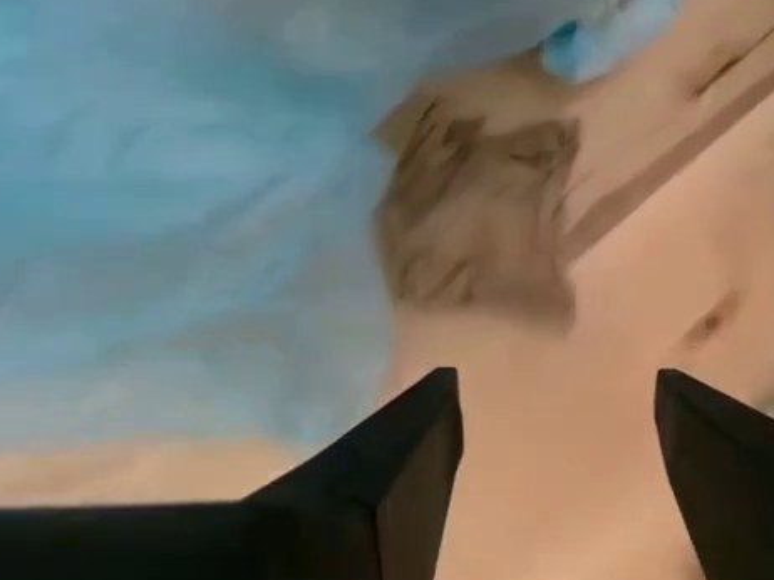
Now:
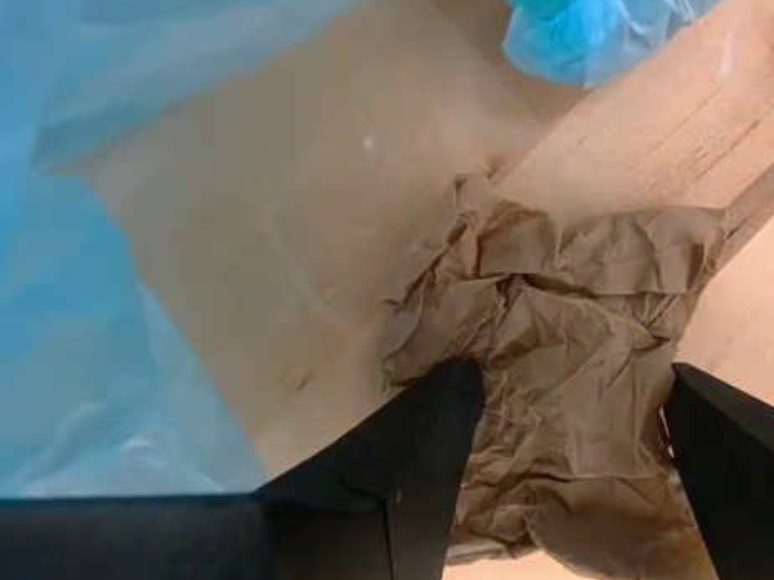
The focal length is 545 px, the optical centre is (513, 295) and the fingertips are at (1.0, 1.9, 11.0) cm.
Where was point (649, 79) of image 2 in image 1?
[608, 95]
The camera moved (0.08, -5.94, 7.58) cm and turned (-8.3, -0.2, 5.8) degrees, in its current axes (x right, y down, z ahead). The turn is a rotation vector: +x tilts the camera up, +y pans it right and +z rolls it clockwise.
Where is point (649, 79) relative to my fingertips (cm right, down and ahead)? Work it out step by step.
Same point in image 1: (608, 95)
Lens distortion: small
With the camera's turn undone = (608, 95) rotated by (8.3, 0.2, -5.8) degrees = (590, -10)
Parallax in y = -10 - 79 = -89 px
Pixels from centre = -10 - 295 = -305 px
Depth = (focal length * move down - pixels from centre * move ahead) / parallax = (545 * (-5.94) - (-305) * 7.58) / (-89) = (-3237.3 - (-2311.9)) / (-89) = -925.4 / (-89) = 10.4 cm
Right of the camera = (x - centre x) * depth / focal length = (649 - 513) * 10.4 / 545 = 2.6 cm
Down from the camera = (y - centre y) * depth / focal length = (79 - 295) * 10.4 / 545 = -4.1 cm
From the fingertips = (right, down, depth) - fingertips = (2.6, -4.1, 10.4) - (1.0, 1.9, 11.0) = (1.6, -6.0, -0.6) cm
If I closed now, would that point be between the fingertips? no
